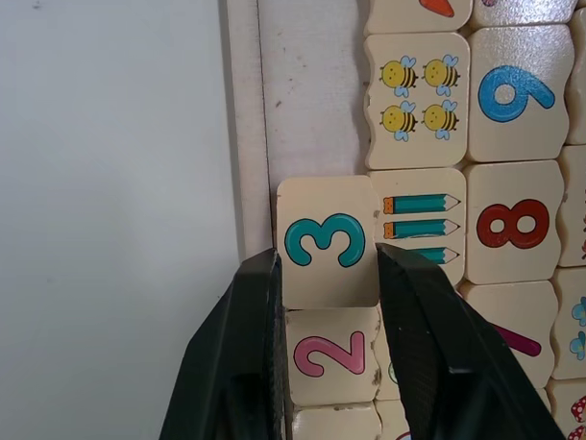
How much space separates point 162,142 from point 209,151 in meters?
0.01

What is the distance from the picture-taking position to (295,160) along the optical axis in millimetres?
107

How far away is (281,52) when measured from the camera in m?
0.10

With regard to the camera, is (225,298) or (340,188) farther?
(340,188)

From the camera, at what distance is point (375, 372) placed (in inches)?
4.63

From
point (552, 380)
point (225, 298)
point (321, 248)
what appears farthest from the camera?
point (552, 380)

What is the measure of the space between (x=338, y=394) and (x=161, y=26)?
0.394 ft

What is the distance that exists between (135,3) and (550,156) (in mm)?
123

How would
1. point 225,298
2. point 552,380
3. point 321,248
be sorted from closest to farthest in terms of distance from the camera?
1. point 225,298
2. point 321,248
3. point 552,380

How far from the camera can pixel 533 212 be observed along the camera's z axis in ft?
0.36

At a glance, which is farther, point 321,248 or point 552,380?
point 552,380

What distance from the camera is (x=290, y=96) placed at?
0.10 m

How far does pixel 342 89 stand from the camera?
0.340 ft

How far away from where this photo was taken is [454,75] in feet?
0.33

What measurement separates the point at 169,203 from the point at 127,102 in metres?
0.03

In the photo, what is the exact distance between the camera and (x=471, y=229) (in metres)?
0.11

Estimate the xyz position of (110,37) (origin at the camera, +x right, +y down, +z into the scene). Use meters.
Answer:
(-0.050, -0.050, 0.102)

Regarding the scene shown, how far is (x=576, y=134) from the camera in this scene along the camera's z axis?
0.10m

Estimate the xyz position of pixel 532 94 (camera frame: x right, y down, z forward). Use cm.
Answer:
(6.6, -3.5, 10.3)

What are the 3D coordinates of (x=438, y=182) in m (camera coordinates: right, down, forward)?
(0.041, -0.011, 0.107)

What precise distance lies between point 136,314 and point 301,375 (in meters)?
0.05

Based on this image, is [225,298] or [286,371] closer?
[225,298]

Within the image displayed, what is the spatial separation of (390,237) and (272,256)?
0.122 feet
